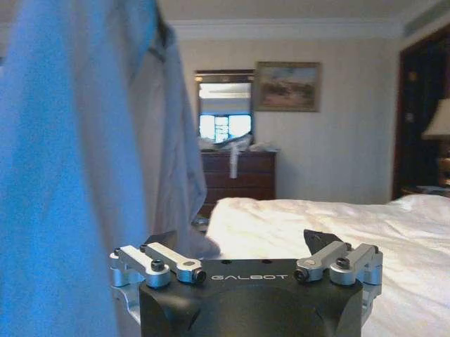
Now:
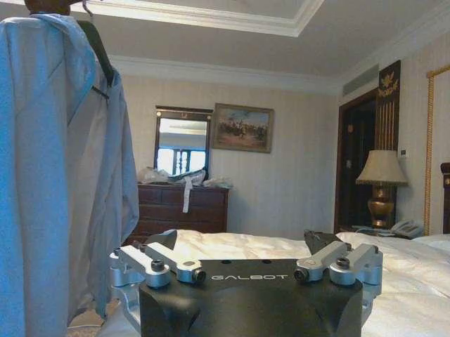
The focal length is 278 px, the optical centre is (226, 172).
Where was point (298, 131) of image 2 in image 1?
[349, 85]
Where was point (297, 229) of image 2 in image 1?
[348, 191]
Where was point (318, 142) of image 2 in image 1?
[372, 96]
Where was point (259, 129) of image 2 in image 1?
[305, 86]
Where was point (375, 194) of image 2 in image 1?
[445, 150]
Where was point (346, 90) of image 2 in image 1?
[409, 31]
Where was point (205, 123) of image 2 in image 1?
[247, 84]
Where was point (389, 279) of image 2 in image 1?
out of view
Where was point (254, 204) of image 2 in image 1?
[302, 167]
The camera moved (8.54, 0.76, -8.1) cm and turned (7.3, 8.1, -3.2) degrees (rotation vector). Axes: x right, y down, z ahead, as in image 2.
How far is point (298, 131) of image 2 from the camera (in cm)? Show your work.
Match in image 1: (349, 85)
Lens distortion: small
Corrected for the turn = (349, 85) rotated by (-7.3, -8.1, 3.2) degrees = (305, 131)
Shift in x = 305 - 298 = 7 px, too small to triangulate
Depth by eye ≈ 387.7 cm
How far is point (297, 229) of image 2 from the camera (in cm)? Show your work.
Match in image 1: (348, 191)
Lens distortion: small
Corrected for the turn = (348, 191) rotated by (-7.3, -8.1, 3.2) degrees = (303, 231)
Shift in x = 303 - 297 = 6 px, too small to triangulate
Depth by eye ≈ 382.7 cm
